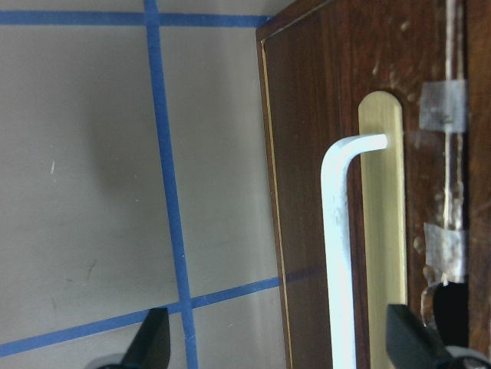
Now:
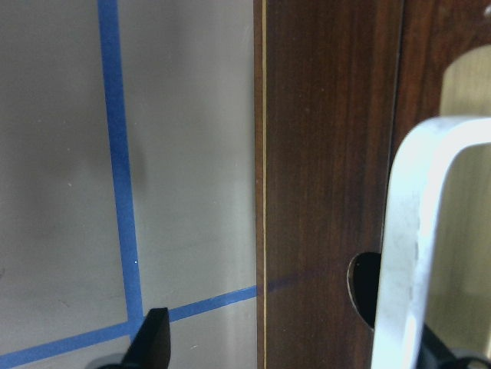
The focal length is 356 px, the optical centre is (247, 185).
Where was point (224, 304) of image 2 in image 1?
[252, 291]
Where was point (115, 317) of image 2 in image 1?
[170, 298]
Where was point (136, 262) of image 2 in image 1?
[183, 256]
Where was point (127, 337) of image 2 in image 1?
[178, 314]
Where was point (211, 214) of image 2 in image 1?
[237, 219]
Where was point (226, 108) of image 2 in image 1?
[244, 139]
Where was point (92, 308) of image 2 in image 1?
[154, 290]
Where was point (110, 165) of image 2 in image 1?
[163, 185]
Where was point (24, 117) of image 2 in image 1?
[107, 156]
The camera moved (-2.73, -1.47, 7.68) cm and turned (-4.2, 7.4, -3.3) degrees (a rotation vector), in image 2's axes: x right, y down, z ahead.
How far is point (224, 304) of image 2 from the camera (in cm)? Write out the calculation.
Match in image 1: (252, 291)
Lens distortion: small
With the camera's turn undone = (252, 291) rotated by (4.2, -7.4, 3.3) degrees = (201, 263)
Shift in y = 263 - 304 = -41 px
Pixels from centre = 263 - 185 = 78 px
Depth = (focal length * move down - pixels from centre * move ahead) / shift = (356 * (-1.47) - 78 * 7.68) / (-41) = (-523.32 - 599.04) / (-41) = -1122.36 / (-41) = 27.4 cm
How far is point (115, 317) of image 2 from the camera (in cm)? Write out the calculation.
Match in image 1: (170, 298)
Lens distortion: small
With the camera's turn undone = (170, 298) rotated by (4.2, -7.4, 3.3) degrees = (116, 268)
Shift in y = 268 - 317 = -49 px
Pixels from centre = 268 - 185 = 83 px
Depth = (focal length * move down - pixels from centre * move ahead) / shift = (356 * (-1.47) - 83 * 7.68) / (-49) = (-523.32 - 637.44) / (-49) = -1160.76 / (-49) = 23.7 cm
